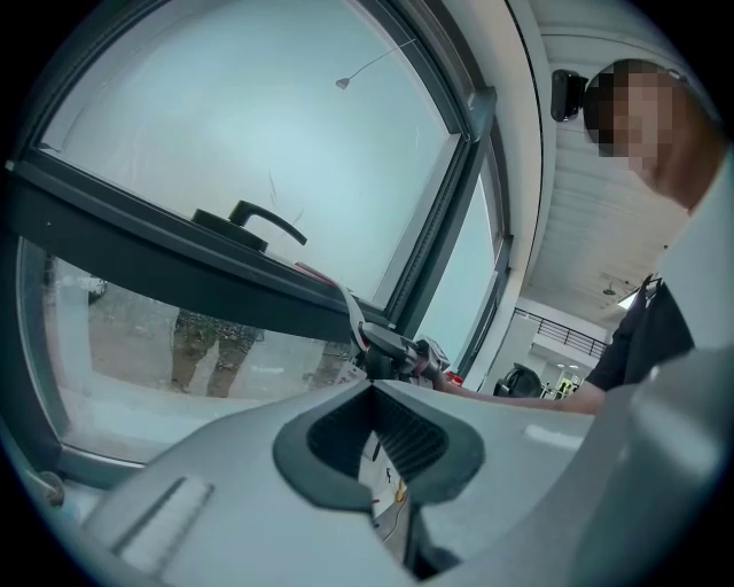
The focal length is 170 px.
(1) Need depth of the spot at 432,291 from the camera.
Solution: 19.9 in
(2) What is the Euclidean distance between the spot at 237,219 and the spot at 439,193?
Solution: 21.3 in
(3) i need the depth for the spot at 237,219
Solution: 8.0 in
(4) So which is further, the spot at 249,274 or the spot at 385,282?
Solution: the spot at 385,282
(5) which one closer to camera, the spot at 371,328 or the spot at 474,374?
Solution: the spot at 371,328
